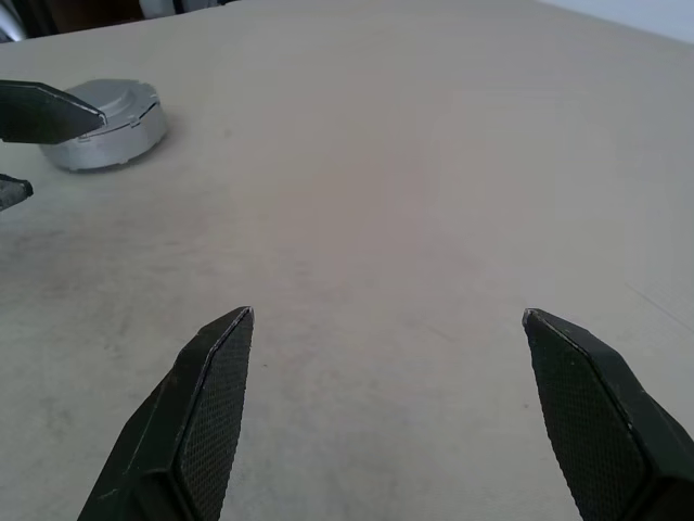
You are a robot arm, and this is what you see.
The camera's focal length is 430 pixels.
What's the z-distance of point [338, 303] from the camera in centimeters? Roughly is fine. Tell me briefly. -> Around 22 cm.
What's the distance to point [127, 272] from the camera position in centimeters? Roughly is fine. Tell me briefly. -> 24 cm, roughly.
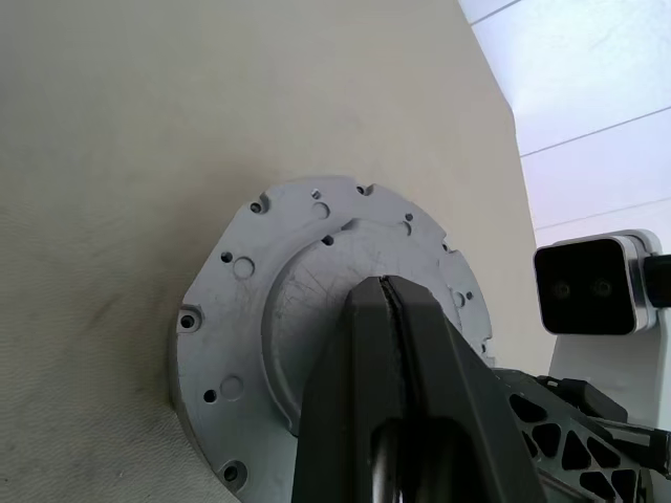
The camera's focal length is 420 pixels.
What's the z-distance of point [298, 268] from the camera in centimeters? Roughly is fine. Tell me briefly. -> Around 10 cm.
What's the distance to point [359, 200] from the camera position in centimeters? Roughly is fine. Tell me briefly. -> 12 cm, roughly.
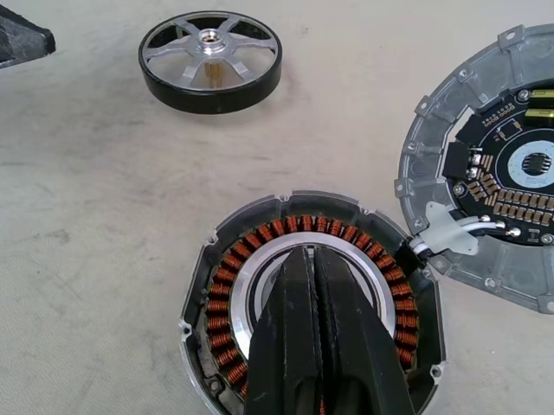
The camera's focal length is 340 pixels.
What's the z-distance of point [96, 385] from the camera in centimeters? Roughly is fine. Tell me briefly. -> Around 13 cm.
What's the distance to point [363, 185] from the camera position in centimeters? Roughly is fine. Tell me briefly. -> 19 cm, roughly.
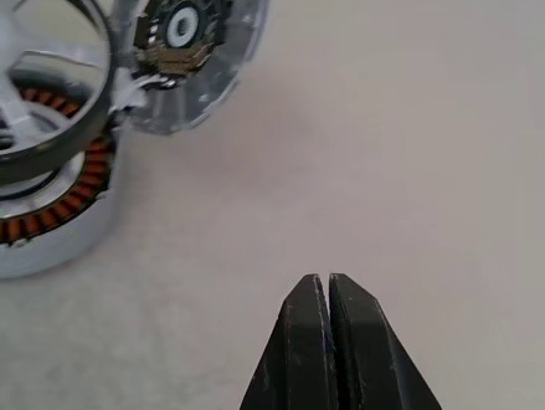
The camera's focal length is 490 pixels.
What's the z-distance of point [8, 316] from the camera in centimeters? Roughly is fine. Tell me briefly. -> Around 18 cm.
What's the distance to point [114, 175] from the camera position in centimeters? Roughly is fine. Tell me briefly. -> 20 cm, roughly.
